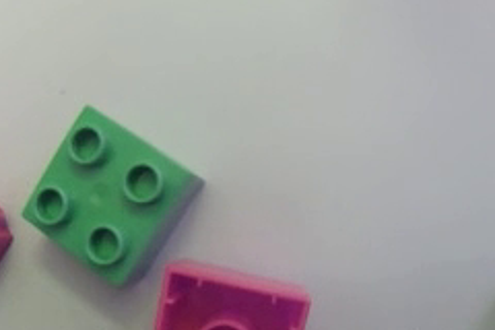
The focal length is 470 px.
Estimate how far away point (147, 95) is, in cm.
12.0
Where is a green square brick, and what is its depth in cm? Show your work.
Location: (114, 192)
Edges: (73, 253), (146, 140)
Size in the image = sqrt((146 - 73)^2 + (253 - 140)^2) = 135 px
Actual size: about 3.1 cm
Distance = focal length * actual size / size in the image = 470 * 3.1 / 135 = 10.8 cm
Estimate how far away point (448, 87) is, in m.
0.116
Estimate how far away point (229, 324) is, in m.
0.101
